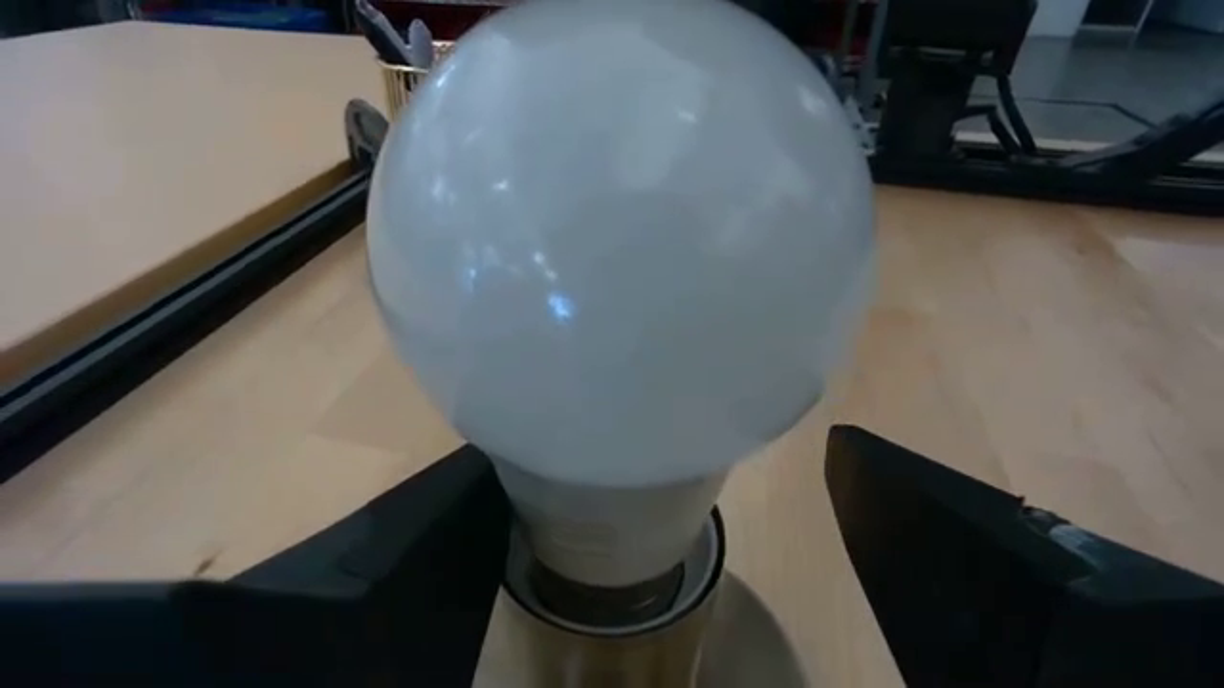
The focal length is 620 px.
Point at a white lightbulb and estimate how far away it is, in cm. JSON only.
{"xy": [622, 220], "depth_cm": 5.8}
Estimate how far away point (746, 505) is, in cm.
21.2
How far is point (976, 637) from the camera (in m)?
0.070
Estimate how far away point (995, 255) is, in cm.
38.0
